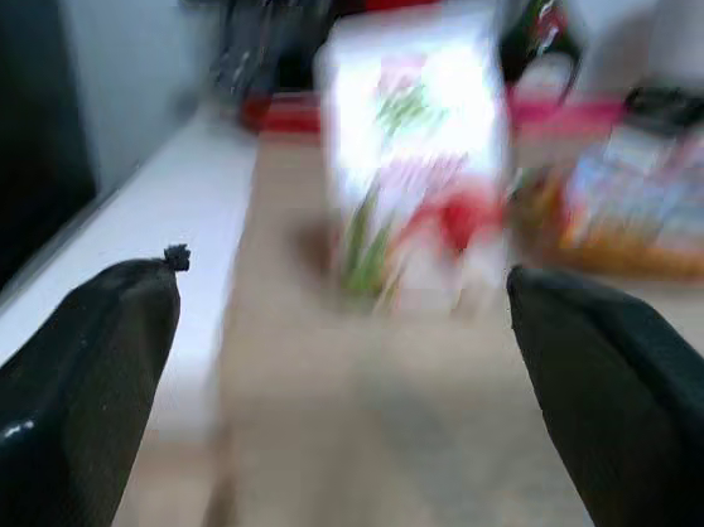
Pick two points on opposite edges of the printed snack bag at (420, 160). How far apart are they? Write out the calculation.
Real size ~ 7.4 cm
Endpoints: (328, 168), (507, 153)
Size in the image = sqrt((507 - 328)**2 + (168 - 153)**2) = 180 px
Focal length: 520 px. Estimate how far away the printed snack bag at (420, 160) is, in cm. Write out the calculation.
Depth = focal length * real size / size in the image = 520 * 7.4 / 180 = 21.4 cm
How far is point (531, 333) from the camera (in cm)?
9.3
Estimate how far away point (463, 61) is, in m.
0.21
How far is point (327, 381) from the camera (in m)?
0.20
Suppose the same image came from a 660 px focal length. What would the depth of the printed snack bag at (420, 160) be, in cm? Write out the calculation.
Depth = focal length * real size / size in the image = 660 * 7.4 / 180 = 27.1 cm
